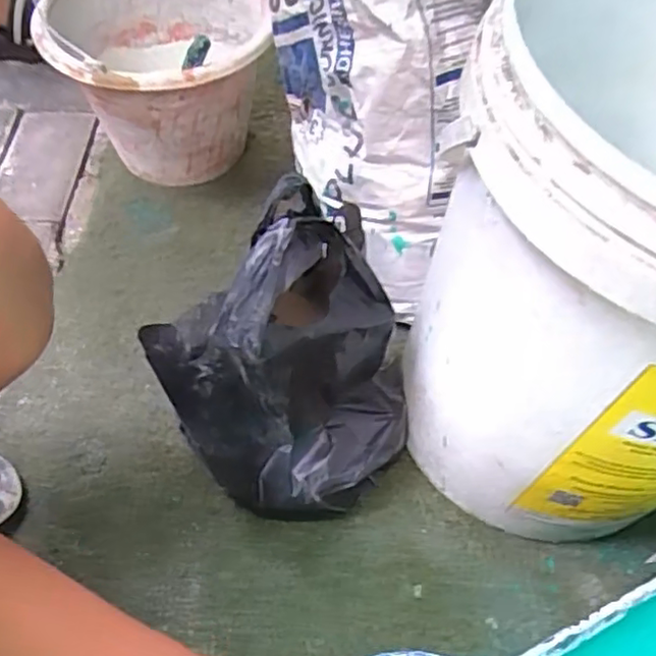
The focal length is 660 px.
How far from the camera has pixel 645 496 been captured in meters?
0.484

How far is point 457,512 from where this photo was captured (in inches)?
23.25

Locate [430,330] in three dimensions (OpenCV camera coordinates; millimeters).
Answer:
(77, 5, 517)

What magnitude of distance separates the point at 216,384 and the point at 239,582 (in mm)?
191

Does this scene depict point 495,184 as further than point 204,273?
No

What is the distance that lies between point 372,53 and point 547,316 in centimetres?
25.3

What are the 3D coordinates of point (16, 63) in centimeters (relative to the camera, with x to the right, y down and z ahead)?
(-43.7, -36.4, 95.0)

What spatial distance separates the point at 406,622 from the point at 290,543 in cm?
11.8

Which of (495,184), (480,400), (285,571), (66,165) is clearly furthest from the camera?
(66,165)

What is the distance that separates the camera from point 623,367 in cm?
37.0

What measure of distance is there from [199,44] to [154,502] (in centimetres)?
43.1

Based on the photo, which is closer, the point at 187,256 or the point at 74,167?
the point at 187,256

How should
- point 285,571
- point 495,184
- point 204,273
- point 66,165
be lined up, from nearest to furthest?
point 495,184, point 285,571, point 204,273, point 66,165

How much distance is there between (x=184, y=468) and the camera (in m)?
0.591

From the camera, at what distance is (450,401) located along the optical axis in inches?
20.43

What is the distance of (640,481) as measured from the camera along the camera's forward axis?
0.460m

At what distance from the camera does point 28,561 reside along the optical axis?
310mm

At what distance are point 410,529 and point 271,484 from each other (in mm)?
136

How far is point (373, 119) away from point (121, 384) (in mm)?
335

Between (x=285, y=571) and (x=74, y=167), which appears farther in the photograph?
(x=74, y=167)

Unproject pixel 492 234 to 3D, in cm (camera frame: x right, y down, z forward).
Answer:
(9.4, -5.1, 40.3)

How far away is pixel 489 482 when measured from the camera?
0.529 meters

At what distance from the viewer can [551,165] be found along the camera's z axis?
0.331 meters
